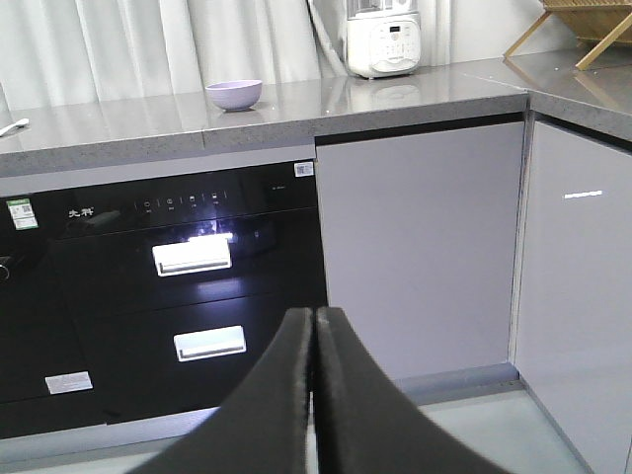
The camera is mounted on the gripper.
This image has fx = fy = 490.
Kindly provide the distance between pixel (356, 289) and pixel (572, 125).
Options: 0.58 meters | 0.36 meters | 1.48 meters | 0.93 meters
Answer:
0.58 meters
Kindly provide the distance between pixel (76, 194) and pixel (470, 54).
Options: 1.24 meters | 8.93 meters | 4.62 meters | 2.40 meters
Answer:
1.24 meters
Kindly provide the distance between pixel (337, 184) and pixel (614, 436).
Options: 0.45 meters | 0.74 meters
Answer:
0.74 meters
